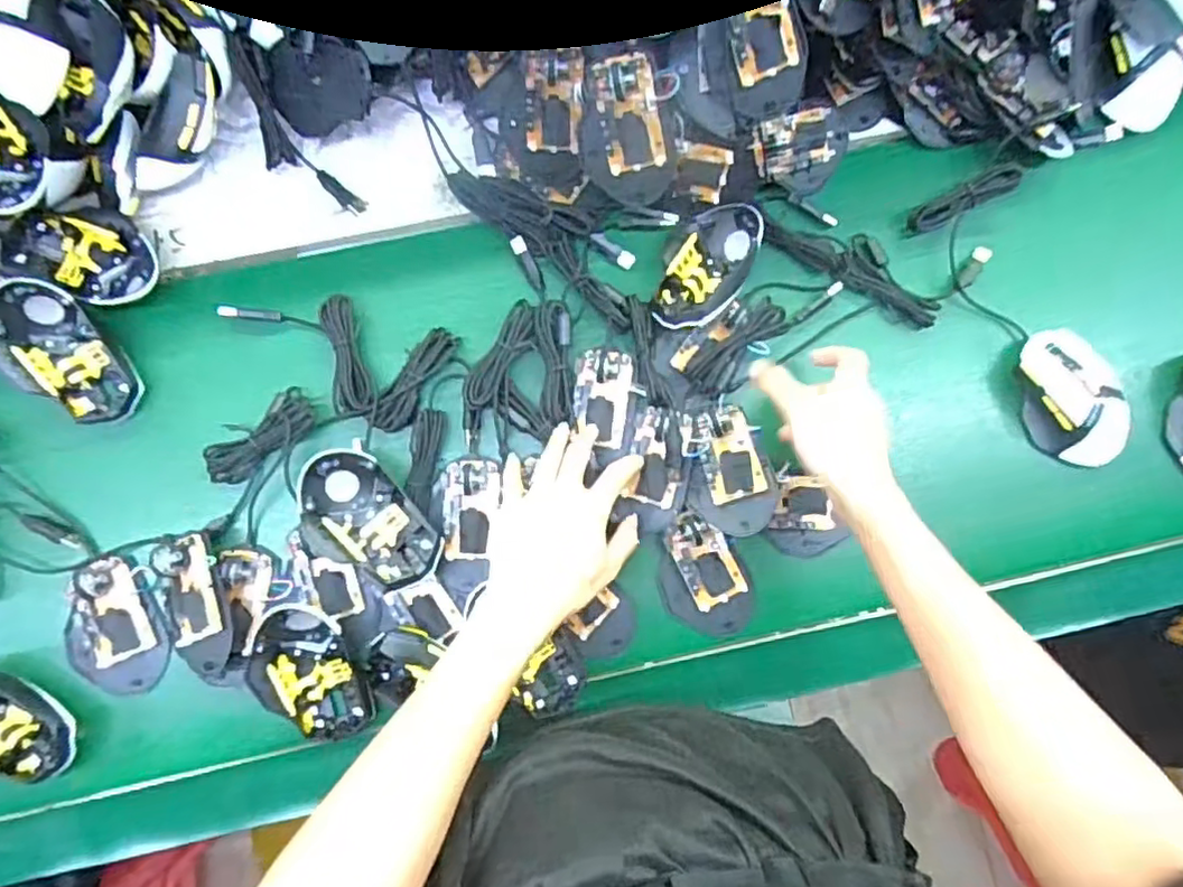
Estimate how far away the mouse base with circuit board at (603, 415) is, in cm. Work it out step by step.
Endpoints: (601, 347), (594, 474)
True size ≈ 10.5 cm
Apparent size = √((601 − 594)² + (474 − 347)²) = 127 px
Focal length ≈ 700 px
Distance from the camera = focal length × true size ÷ apparent size = 700 × 10.5 ÷ 127 = 57.9 cm
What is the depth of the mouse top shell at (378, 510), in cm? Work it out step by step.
Endpoints: (309, 461), (414, 582)
True size ≈ 12.6 cm
Apparent size = √((414 − 309)² + (582 − 461)²) = 160 px
Distance from the camera = focal length × true size ÷ apparent size = 700 × 12.6 ÷ 160 = 55.1 cm
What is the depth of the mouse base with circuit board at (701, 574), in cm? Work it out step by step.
Endpoints: (705, 520), (705, 635)
True size ≈ 9.5 cm
Apparent size = 635 − 520 = 115 px
Distance from the camera = focal length × true size ÷ apparent size = 700 × 9.5 ÷ 115 = 57.8 cm
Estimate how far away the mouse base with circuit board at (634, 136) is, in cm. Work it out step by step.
Endpoints: (628, 45), (628, 206)
True size ≈ 12.4 cm
Apparent size = 206 − 45 = 161 px
Distance from the camera = focal length × true size ÷ apparent size = 700 × 12.4 ÷ 161 = 53.9 cm
